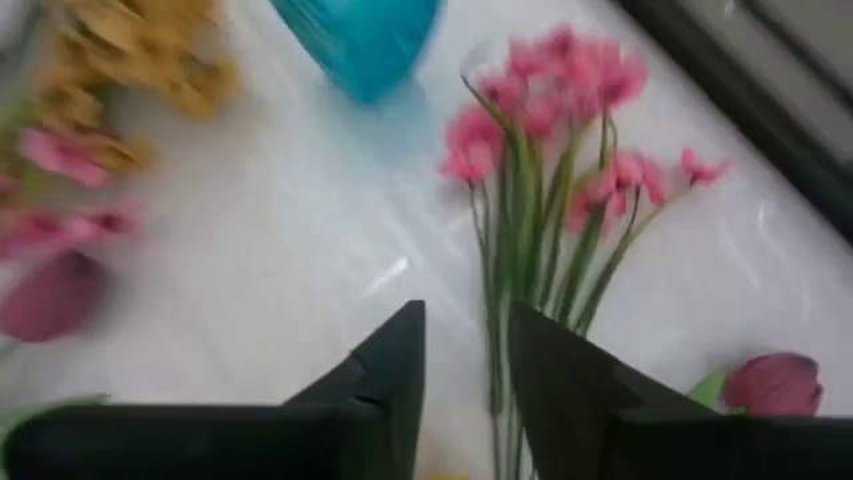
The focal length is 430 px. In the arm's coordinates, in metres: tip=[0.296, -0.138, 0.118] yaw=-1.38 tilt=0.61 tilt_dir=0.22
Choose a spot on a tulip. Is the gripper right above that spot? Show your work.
Tulip: at (771, 387)
Where the gripper would land: (452, 333)
Gap right in the picture ~ 0.152 m
Gap up in the picture ~ -0.025 m
Picture right, in the arm's axes = (cos(yaw), sin(yaw)) = (cos(-1.38), sin(-1.38)) = (0.190, -0.982)
Picture up, in the arm's axes = (-sin(yaw), cos(yaw)) = (0.982, 0.190)
Move = gap right * picture right + gap up * picture up = 0.152 * (0.190, -0.982) + (-0.025) * (0.982, 0.190) = (0.004, -0.154) m
Goal = tip + move = (0.296, -0.138) + (0.004, -0.154) = (0.300, -0.292) m
Distance to move = sqrt(0.004**2 + (-0.154)**2) = 0.154 m
Lined up (within 0.02 m)? 0.154 >= 0.02, so no
